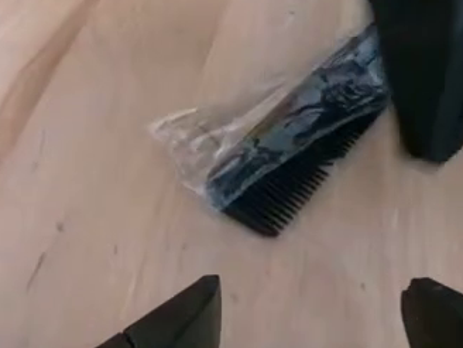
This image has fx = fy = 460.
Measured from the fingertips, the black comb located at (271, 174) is 50 mm away.
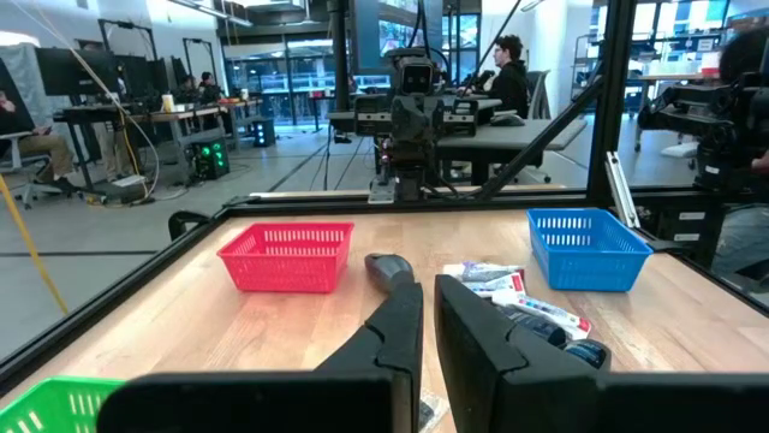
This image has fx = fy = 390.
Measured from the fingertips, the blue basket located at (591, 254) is 394 mm away.
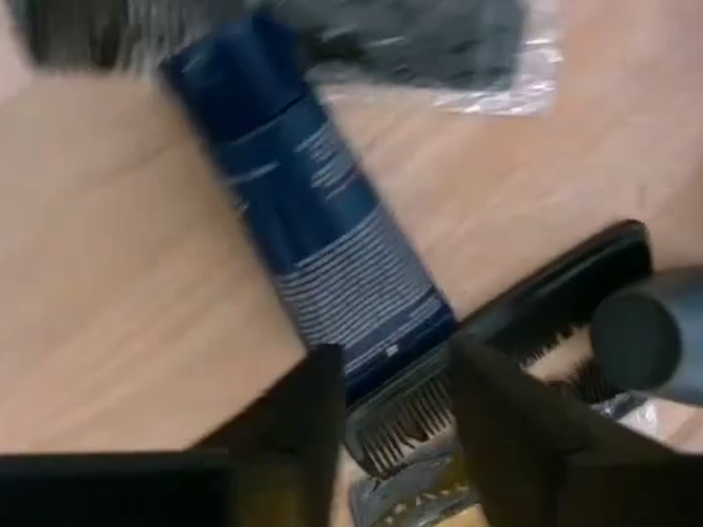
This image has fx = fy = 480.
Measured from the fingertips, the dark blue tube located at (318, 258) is 28 mm away.
